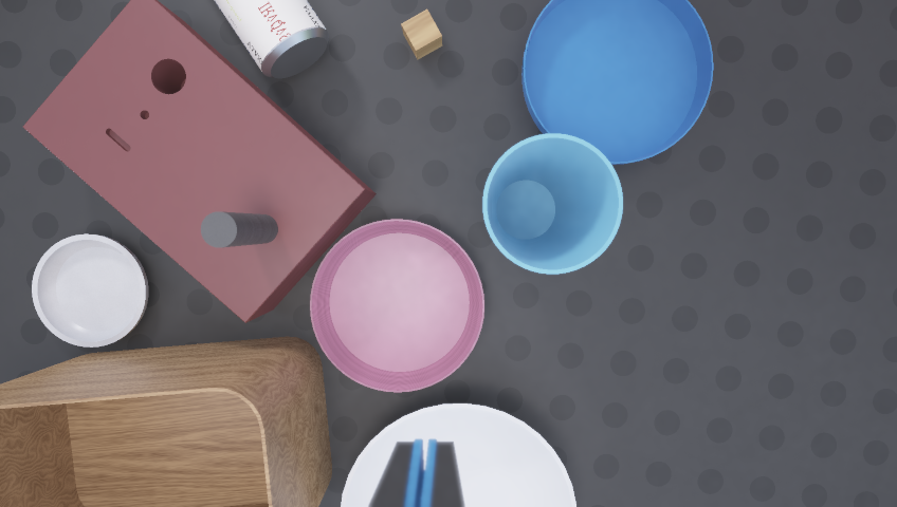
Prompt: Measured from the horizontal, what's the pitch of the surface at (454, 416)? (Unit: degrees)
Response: 47

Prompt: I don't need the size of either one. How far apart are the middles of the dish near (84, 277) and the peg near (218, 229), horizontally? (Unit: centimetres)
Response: 15.1

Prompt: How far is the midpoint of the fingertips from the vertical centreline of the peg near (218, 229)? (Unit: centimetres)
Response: 12.5

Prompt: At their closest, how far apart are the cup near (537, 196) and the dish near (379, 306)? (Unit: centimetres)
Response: 2.7

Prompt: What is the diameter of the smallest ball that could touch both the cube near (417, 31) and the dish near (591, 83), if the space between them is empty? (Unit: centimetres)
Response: 5.9

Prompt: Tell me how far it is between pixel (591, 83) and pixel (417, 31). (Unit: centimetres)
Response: 13.3

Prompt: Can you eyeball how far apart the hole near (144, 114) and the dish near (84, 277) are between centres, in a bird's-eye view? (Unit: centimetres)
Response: 13.8

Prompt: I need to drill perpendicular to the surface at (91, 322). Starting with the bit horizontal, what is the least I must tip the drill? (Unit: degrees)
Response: 90

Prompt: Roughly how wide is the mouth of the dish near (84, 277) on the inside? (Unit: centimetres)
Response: 7.6

